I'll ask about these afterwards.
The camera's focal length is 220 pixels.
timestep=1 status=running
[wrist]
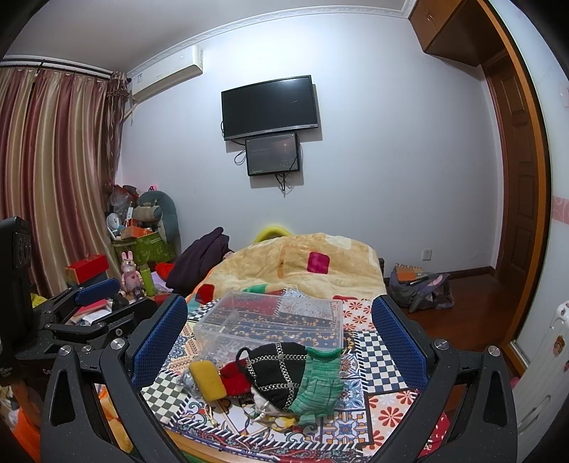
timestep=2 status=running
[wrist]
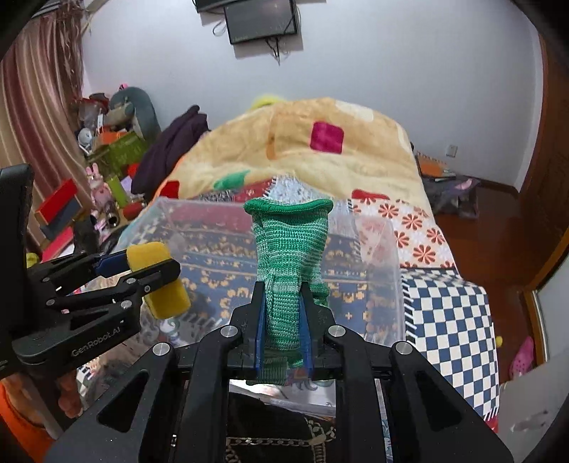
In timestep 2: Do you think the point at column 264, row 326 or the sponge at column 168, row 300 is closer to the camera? The point at column 264, row 326
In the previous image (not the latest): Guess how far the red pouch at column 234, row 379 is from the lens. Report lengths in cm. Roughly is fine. Approx. 27 cm
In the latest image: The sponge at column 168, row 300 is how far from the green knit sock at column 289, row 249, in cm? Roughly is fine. Approx. 11 cm
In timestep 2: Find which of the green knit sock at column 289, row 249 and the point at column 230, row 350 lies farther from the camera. The green knit sock at column 289, row 249
